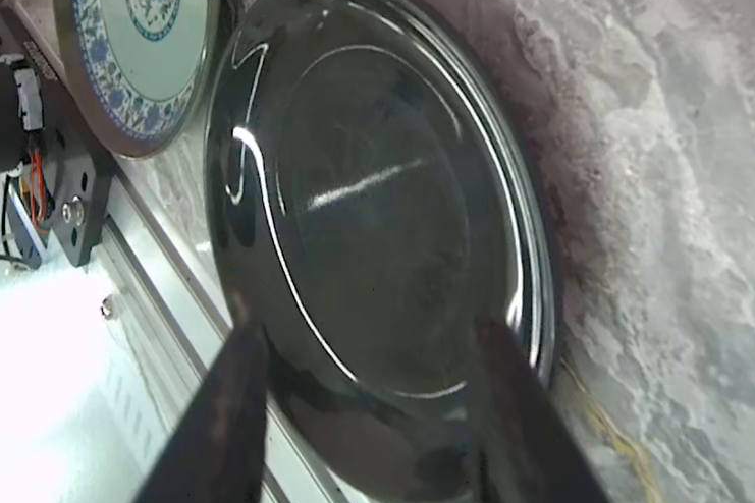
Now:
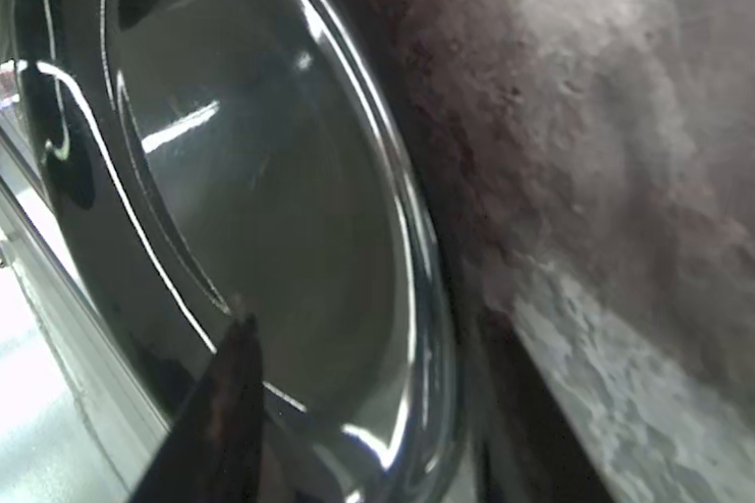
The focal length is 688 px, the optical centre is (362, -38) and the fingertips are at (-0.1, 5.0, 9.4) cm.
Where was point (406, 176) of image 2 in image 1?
[527, 219]
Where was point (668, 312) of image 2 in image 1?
[686, 316]
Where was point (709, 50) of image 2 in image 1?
[712, 151]
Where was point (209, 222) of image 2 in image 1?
[342, 265]
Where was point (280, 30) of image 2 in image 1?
[438, 123]
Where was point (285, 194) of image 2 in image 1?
[427, 236]
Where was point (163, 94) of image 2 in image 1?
[327, 167]
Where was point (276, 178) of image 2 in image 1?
[421, 225]
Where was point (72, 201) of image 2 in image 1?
[237, 239]
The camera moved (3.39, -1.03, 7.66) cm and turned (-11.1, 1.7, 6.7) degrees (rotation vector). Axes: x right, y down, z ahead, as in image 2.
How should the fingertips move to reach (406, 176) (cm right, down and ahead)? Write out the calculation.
In image 1: (527, 219)
Lens distortion: small, but non-square pixels can throw off triangulation
Depth ≈ 10.4 cm
Right of the camera ≈ 0.7 cm
Down from the camera ≈ 3.0 cm
From the fingertips = (right, down, depth) - fingertips = (0.7, 3.0, 10.4) - (-0.1, 5.0, 9.4) = (0.8, -2.0, 1.0) cm
Between the fingers? no
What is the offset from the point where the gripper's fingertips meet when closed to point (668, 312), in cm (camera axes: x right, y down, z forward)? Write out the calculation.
In image 1: (686, 316)
Lens distortion: small
With the camera's turn undone = (686, 316) rotated by (11.1, -1.7, -6.7) degrees = (668, 123)
Disparity in y = 123 - 312 = -189 px
Pixels from centre = 123 - (-38) = 161 px
Depth = (focal length × move down - pixels from centre × move ahead) / disparity = (688 × (-1.03) - 161 × 7.66) / (-189) = (-708.64 - 1233.26) / (-189) = -1941.9 / (-189) = 10.3 cm
Right of the camera ≈ 4.6 cm
Down from the camera ≈ 4.9 cm
From the fingertips = (right, down, depth) - fingertips = (4.6, 4.9, 10.3) - (-0.1, 5.0, 9.4) = (4.7, -0.1, 0.9) cm
Between the fingers? maybe
